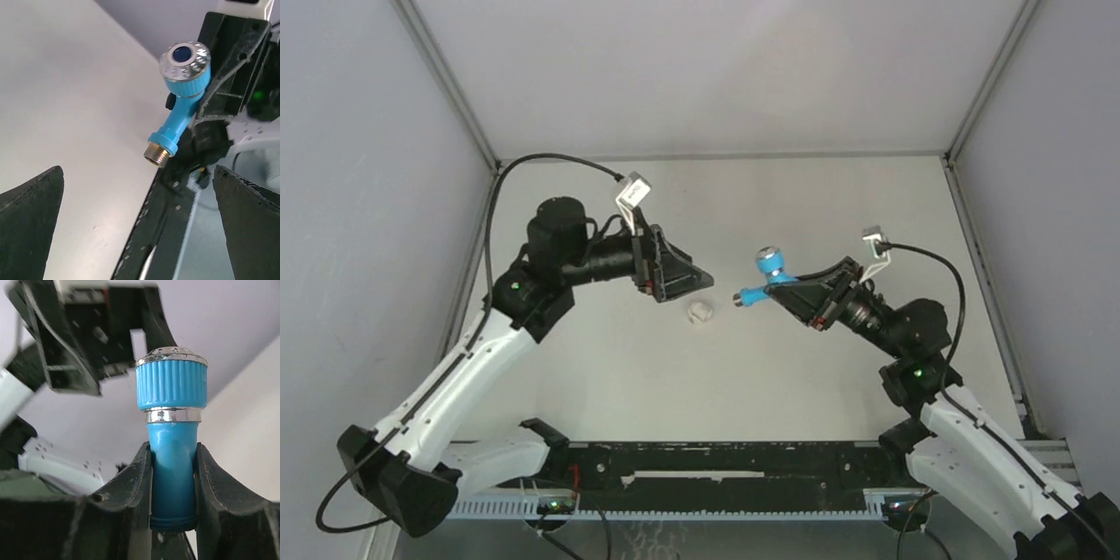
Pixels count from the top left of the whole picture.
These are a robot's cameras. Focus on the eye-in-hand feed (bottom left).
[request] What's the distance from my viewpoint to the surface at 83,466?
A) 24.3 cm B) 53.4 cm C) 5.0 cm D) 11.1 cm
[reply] B)
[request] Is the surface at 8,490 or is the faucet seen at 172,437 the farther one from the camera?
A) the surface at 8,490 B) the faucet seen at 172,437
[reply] A)
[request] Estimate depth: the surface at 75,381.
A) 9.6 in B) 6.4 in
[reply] A)
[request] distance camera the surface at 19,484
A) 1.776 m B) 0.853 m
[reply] B)
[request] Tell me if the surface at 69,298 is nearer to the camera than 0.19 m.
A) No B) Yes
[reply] A)
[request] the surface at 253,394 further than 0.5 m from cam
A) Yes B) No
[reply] A)
